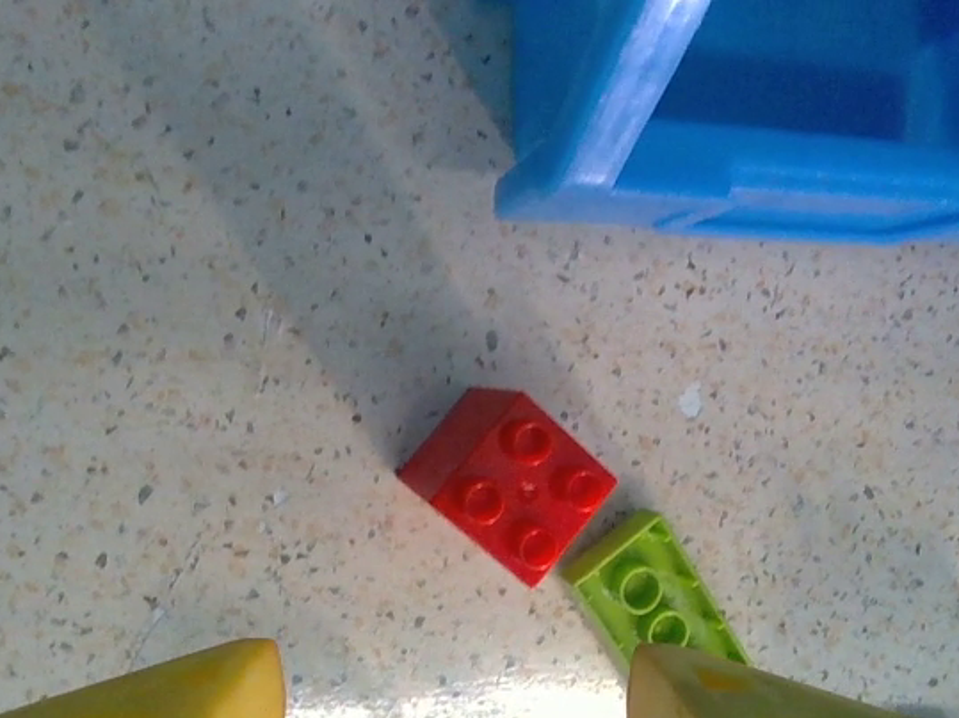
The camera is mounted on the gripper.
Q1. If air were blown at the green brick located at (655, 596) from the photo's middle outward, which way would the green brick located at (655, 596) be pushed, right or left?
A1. Right

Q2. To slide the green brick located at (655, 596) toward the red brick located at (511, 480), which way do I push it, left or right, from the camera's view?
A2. Left

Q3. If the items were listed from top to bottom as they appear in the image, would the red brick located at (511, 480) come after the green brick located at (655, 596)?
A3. No

